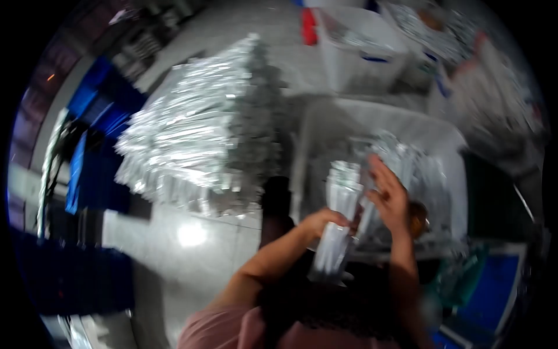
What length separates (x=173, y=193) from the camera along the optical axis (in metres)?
0.40

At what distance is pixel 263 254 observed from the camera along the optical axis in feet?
1.06

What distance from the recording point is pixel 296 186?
508 millimetres

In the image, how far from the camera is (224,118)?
0.35 m

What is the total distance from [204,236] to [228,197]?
2.205 ft

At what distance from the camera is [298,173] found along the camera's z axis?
523 millimetres

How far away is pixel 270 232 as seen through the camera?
45.8cm

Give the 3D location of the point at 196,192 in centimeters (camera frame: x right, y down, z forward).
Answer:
(-19.1, 3.8, 38.2)

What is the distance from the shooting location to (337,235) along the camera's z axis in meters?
0.31

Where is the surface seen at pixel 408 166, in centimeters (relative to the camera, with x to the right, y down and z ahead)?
(48.6, -3.9, 54.9)

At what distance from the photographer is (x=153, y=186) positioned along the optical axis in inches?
18.09

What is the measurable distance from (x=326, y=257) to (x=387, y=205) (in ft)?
0.53

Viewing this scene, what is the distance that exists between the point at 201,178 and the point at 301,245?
9.62 inches

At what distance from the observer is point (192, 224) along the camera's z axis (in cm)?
97.1

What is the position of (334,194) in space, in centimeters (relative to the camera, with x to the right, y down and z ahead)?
(9.8, 3.5, 30.5)
